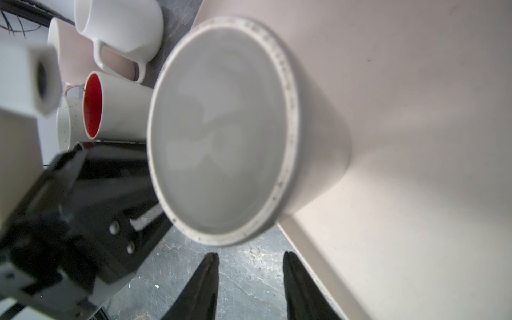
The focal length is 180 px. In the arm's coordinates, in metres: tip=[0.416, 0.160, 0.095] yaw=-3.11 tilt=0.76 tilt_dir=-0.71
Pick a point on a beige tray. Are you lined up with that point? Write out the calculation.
Beige tray: at (402, 240)
Going straight down, the gripper lands at: (299, 219)
Gap right in the image ≈ 0.072 m
Gap up in the image ≈ 0.000 m
Image right, in the arm's axes = (cos(yaw), sin(yaw)) = (cos(-3.11), sin(-3.11)) = (-1.000, -0.032)
Image up, in the arm's axes = (-sin(yaw), cos(yaw)) = (0.032, -1.000)
Move = gap right · image right + gap up · image up = 0.072 · (-1.000, -0.032) + 0.000 · (0.032, -1.000) = (-0.072, -0.002) m
New position = tip + move = (0.416, 0.160) + (-0.072, -0.002) = (0.344, 0.158) m
Length of the move = √((-0.072)² + (-0.002)²) = 0.072 m
Lined up (within 0.02 m)? 0.072 ≥ 0.02, so no
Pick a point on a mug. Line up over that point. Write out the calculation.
Mug: at (123, 24)
Going straight down, the gripper lands at: (299, 219)
Gap right in the image ≈ -0.217 m
Gap up in the image ≈ 0.221 m
Image right, in the arm's axes = (cos(yaw), sin(yaw)) = (cos(-3.11), sin(-3.11)) = (-1.000, -0.032)
Image up, in the arm's axes = (-sin(yaw), cos(yaw)) = (0.032, -1.000)
Move = gap right · image right + gap up · image up = -0.217 · (-1.000, -0.032) + 0.221 · (0.032, -1.000) = (0.224, -0.214) m
New position = tip + move = (0.416, 0.160) + (0.224, -0.214) = (0.640, -0.054) m
Length of the move = √(0.224² + (-0.214)²) = 0.310 m
Lined up to begin with (within 0.02 m)? 0.310 ≥ 0.02, so no
